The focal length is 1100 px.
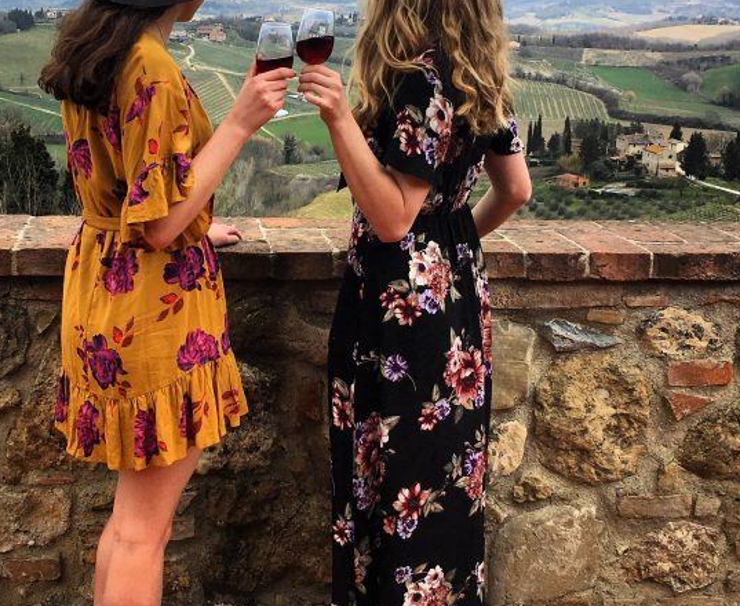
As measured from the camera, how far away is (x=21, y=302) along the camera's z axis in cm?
245

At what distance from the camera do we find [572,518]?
275 cm

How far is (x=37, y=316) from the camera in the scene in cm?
246

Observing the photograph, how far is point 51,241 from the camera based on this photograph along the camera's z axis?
2.44 metres

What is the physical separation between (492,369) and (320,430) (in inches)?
17.1

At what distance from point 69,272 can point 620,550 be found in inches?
59.8

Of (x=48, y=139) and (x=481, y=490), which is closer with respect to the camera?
(x=481, y=490)

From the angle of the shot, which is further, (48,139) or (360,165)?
(48,139)

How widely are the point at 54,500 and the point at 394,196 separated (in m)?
1.17

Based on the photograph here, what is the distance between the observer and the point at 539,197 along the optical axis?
4369 mm

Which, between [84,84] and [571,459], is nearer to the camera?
[84,84]

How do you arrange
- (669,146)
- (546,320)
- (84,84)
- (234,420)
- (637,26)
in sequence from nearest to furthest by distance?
(84,84)
(234,420)
(546,320)
(669,146)
(637,26)

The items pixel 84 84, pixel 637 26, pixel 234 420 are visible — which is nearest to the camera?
pixel 84 84

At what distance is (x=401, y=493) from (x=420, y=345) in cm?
31

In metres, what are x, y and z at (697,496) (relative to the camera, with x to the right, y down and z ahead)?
(0.79, 0.47, 2.78)

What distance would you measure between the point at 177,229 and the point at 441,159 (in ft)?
1.69

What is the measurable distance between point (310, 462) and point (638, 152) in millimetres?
4401

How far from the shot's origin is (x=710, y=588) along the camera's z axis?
2841mm

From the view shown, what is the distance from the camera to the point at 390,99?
200 centimetres

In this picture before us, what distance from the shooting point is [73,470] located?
2.55 meters

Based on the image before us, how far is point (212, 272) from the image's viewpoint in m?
2.15

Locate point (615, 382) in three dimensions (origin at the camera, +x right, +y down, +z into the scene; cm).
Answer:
(58, 19, 269)

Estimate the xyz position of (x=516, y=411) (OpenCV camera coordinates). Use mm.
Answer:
(346, 257, 2687)
